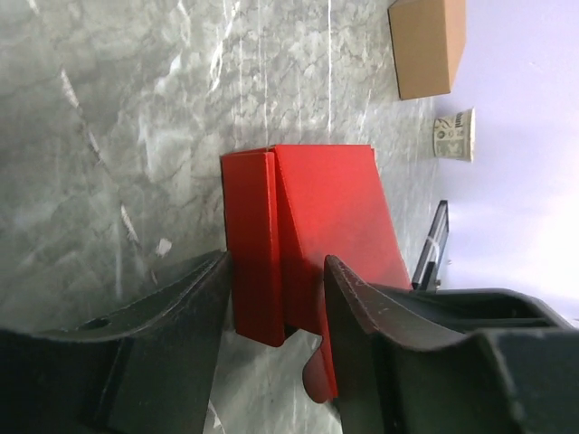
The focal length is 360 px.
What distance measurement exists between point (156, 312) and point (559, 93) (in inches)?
26.92

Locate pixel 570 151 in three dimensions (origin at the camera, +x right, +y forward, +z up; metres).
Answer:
(0.464, 0.576, 0.112)

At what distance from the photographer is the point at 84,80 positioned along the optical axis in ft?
0.33

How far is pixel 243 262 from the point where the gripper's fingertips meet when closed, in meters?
0.01

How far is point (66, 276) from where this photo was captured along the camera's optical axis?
98 millimetres

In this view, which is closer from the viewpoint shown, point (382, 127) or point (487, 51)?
point (382, 127)

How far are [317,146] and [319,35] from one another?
9.6cm

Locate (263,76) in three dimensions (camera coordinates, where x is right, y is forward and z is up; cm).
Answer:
(-1.2, 17.3, 7.0)

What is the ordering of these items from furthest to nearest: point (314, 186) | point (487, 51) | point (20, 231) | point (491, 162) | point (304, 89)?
point (491, 162) > point (487, 51) > point (304, 89) > point (314, 186) > point (20, 231)

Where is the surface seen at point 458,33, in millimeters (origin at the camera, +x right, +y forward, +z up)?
(192, 396, 211)

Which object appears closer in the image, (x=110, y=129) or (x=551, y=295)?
(x=110, y=129)

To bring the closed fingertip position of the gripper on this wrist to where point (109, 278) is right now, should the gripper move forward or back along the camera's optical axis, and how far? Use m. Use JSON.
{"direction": "back", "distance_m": 0.040}

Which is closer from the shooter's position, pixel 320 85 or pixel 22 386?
pixel 22 386

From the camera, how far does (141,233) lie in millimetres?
118

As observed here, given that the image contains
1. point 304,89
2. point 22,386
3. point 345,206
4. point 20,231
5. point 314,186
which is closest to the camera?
point 22,386

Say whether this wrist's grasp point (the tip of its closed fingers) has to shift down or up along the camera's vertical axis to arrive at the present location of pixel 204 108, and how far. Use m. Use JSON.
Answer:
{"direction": "up", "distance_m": 0.062}

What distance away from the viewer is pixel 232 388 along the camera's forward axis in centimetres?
16.3

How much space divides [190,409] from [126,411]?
0.04m

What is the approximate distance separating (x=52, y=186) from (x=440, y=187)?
26.43 inches

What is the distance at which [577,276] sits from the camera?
2.187 ft

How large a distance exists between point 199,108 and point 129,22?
3.7cm

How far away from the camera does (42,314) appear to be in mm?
93

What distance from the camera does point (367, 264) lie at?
0.19 metres

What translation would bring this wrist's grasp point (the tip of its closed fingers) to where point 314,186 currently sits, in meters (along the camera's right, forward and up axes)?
(0.018, 0.011, 0.032)

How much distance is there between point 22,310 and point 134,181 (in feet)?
0.16

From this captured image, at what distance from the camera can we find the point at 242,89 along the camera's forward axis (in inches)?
6.27

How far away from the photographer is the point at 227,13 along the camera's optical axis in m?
0.15
